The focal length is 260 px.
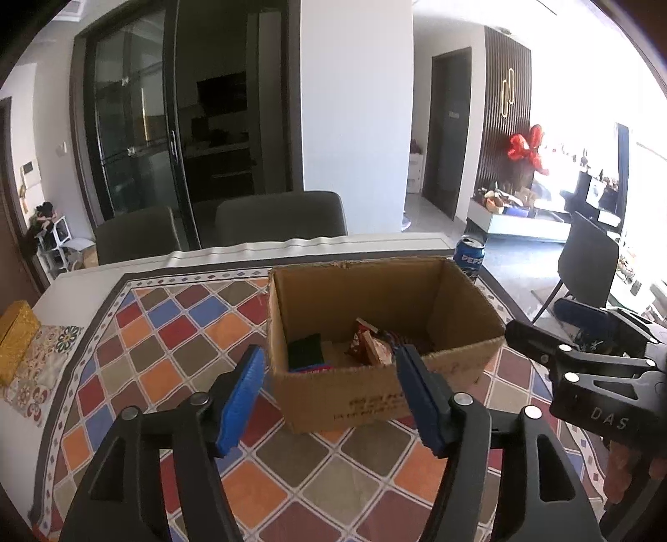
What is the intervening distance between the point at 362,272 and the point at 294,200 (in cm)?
45.5

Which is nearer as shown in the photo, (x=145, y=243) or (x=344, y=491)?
(x=344, y=491)

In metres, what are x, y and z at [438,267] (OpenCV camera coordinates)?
(0.147, -0.022, 0.326)

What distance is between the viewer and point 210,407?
0.253ft

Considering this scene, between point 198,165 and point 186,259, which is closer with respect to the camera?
point 186,259

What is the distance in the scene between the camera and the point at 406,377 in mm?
102

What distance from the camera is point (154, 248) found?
2.329ft

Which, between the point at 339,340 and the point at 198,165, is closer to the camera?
the point at 339,340

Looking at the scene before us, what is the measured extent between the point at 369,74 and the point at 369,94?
121mm

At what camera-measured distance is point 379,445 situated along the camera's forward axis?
0.265 meters

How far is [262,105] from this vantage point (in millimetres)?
1196

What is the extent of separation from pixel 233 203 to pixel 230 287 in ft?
0.937

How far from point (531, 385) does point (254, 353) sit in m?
0.435

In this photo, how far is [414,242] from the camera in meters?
0.686

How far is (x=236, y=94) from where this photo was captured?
2421 millimetres

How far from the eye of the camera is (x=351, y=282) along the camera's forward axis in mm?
321

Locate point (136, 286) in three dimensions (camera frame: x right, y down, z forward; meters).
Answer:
(-0.500, 0.008, 0.524)

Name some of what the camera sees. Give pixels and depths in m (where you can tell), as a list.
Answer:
- open cardboard box (346, 400): 0.223 m
- blue Pepsi can (469, 259): 0.448 m
- gold box (15, 340)
